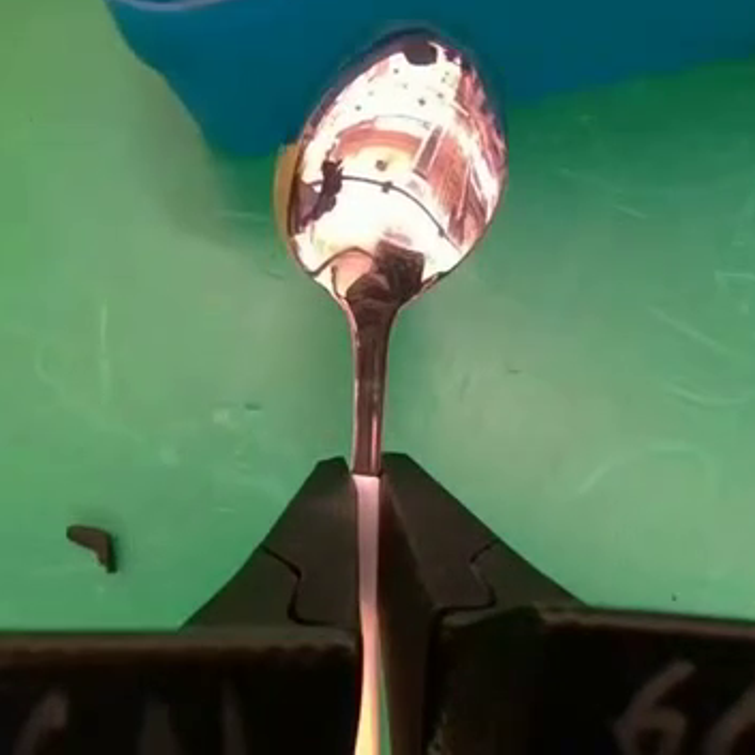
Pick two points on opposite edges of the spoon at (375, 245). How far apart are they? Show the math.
Actual size ≈ 2.7 cm
Opposite edges: (284, 205), (440, 275)
Apparent size = √((440 - 284)² + (275 - 205)²) = 171 px
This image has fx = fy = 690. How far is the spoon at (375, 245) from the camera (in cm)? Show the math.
Distance from the camera = focal length · actual size / apparent size = 690 · 2.7 / 171 = 10.9 cm
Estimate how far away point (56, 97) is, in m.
0.201
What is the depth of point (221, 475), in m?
0.173
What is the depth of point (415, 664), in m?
0.071
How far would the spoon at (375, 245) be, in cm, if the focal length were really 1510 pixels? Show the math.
Distance from the camera = focal length · actual size / apparent size = 1510 · 2.7 / 171 = 23.8 cm
